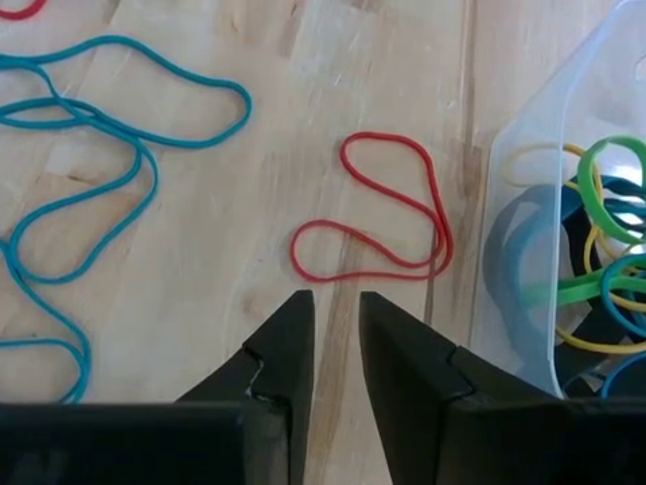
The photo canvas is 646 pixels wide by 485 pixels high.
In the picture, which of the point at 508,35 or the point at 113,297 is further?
the point at 508,35

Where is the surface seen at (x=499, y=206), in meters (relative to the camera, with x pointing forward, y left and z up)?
(0.224, -0.089, 0.018)

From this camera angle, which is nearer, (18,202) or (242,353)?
(242,353)

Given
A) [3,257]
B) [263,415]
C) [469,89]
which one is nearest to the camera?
[263,415]

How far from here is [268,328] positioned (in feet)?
0.267

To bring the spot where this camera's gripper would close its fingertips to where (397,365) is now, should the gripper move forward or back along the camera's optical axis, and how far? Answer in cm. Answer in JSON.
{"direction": "back", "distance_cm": 2.9}

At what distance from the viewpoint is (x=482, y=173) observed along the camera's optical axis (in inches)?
9.15

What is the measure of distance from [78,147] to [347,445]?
6.57 inches

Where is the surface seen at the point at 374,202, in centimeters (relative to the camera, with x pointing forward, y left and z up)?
(21.1, -2.4, 1.9)

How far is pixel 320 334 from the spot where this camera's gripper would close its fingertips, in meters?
0.079

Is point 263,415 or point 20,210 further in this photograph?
point 20,210

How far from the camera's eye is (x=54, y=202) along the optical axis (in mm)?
172

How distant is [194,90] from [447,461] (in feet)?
0.625

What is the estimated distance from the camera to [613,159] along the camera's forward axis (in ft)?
0.851

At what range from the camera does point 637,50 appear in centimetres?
29.5

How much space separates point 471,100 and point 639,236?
10.7cm

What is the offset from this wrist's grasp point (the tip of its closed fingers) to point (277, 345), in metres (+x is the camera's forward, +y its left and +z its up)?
(-0.036, 0.014, 0.001)

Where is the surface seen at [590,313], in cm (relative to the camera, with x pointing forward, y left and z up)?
(19.3, -11.5, -3.1)

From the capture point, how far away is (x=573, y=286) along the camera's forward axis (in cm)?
18.6

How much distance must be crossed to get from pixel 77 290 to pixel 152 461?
0.155m

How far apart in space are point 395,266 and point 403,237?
0.049 feet

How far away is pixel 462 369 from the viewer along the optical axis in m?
0.069

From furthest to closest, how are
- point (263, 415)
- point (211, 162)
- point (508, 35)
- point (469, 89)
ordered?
point (508, 35), point (469, 89), point (211, 162), point (263, 415)

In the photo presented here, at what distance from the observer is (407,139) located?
0.738 ft

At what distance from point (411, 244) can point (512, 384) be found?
0.477 feet

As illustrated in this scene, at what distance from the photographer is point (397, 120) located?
0.228 m

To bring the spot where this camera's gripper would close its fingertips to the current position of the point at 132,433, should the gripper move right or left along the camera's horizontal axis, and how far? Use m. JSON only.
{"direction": "left", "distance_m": 0.021}
